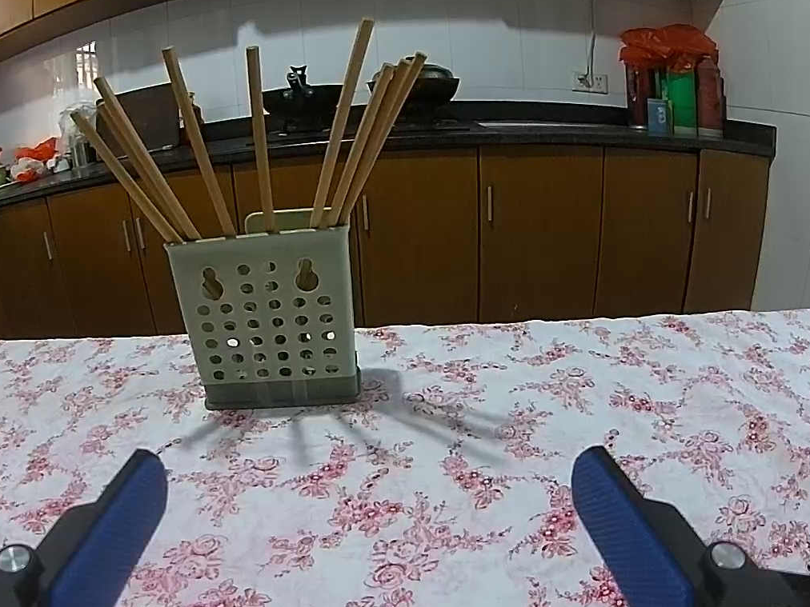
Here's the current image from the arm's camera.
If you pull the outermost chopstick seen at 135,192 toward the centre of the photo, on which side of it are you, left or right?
right
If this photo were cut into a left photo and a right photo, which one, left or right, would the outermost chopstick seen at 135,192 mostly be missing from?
right
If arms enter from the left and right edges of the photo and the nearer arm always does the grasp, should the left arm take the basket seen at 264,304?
yes
